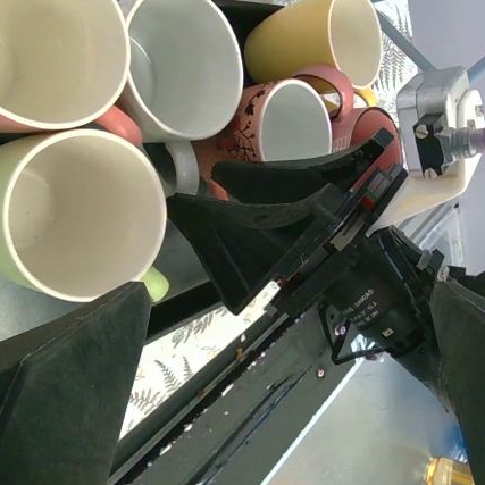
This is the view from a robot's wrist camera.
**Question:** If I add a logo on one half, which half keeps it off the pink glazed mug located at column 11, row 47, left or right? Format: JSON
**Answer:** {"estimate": "right"}

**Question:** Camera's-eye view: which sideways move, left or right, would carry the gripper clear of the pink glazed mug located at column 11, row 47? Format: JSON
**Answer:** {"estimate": "right"}

